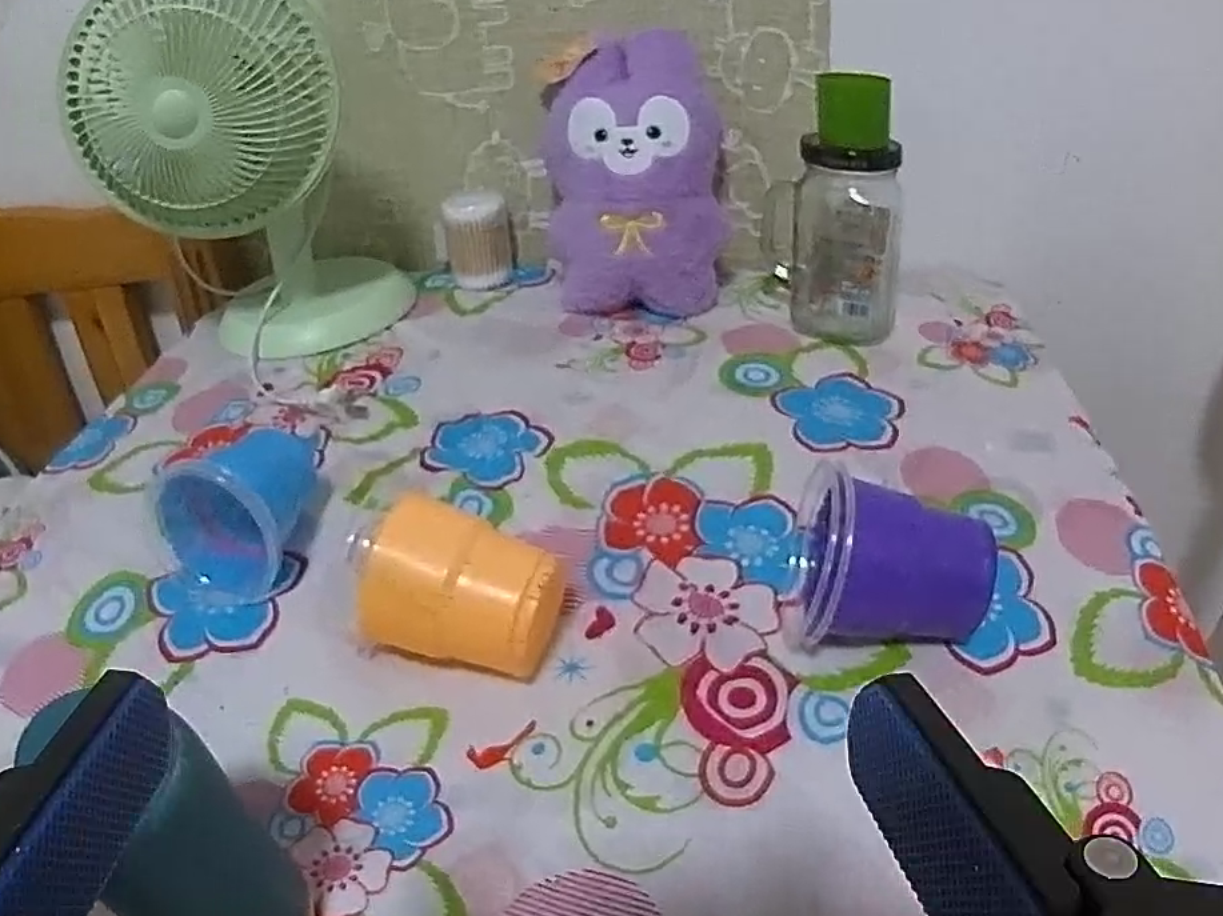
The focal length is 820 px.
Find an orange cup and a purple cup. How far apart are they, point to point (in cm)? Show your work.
Orange cup: pixel (458, 590), depth ≈ 31.5 cm
Purple cup: pixel (895, 566), depth ≈ 28.9 cm
Gap across the image ≈ 16.8 cm
Depth gap = 31.5 - 28.9 = 2.6 cm
Distance = sqrt(gap across the image^2 + depth gap^2) = sqrt(16.8^2 + 2.6^2) = 17.0 cm
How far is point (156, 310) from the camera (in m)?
0.843
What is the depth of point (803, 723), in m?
0.296
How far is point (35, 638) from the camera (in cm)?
38.4
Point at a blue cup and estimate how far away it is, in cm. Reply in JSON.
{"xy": [214, 896], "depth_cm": 20.0}
